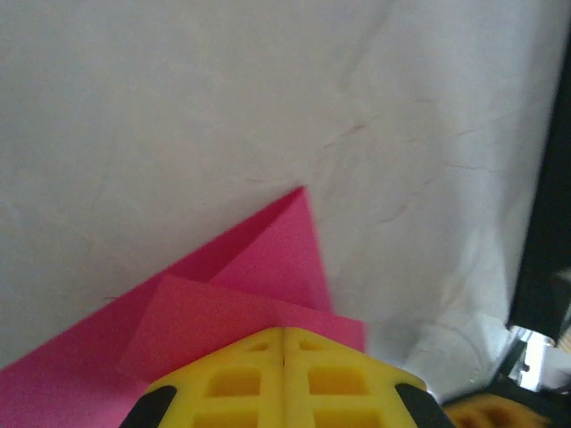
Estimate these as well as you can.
[INFO] less depth (the spot at pixel (240,279) vs the spot at pixel (57,39)): the spot at pixel (57,39)
[INFO] depth to the spot at pixel (234,262): 104 mm
[INFO] the spot at pixel (19,216) depth estimate: 67 mm
[INFO] camera depth of the spot at pixel (350,225): 142 mm
[INFO] further back: the spot at pixel (79,380) or the spot at pixel (358,267): the spot at pixel (358,267)
[INFO] Euclidean distance the spot at pixel (234,262) to the spot at pixel (240,279): 6 mm
[INFO] spatial distance the spot at pixel (57,39) to the spot at pixel (79,380): 70 mm
[INFO] d(the spot at pixel (19,216), the spot at pixel (358,267)): 122 mm
